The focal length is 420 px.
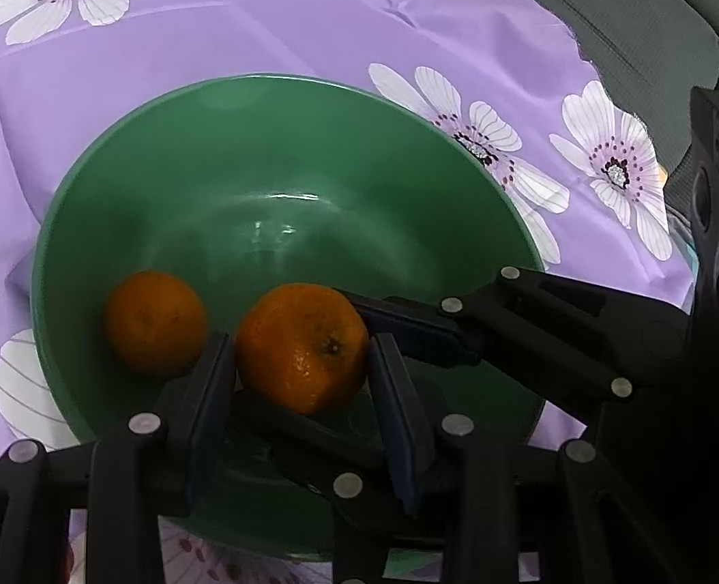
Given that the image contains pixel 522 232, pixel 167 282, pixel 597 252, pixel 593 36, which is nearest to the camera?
pixel 167 282

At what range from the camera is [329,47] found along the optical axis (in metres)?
0.36

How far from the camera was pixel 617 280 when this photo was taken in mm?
357

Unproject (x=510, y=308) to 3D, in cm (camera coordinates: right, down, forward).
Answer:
(5.3, 0.7, 13.9)

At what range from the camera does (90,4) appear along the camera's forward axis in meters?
0.26

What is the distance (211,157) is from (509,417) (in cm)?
17.8

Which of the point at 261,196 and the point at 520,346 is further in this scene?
the point at 261,196

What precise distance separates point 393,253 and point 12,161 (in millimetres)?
235

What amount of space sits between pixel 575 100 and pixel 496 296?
499 millimetres

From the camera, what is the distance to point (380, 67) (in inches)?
14.81

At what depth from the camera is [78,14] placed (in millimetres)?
251

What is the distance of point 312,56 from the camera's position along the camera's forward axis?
0.34 metres

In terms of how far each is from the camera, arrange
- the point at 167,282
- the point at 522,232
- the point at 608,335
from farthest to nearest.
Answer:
the point at 522,232
the point at 167,282
the point at 608,335

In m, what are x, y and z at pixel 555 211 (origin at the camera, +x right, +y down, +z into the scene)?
(0.191, -0.071, 0.367)

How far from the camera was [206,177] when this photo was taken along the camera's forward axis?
0.635 ft

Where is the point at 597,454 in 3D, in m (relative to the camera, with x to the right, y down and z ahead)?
(0.051, 0.035, 0.073)

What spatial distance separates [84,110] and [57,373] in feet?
0.67

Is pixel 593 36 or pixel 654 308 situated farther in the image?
pixel 593 36

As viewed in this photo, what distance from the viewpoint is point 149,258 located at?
0.584 ft

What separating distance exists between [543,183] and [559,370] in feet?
1.05

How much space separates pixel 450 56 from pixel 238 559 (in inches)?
21.52

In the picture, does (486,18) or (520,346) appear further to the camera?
(486,18)

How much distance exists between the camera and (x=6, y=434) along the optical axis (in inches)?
4.73
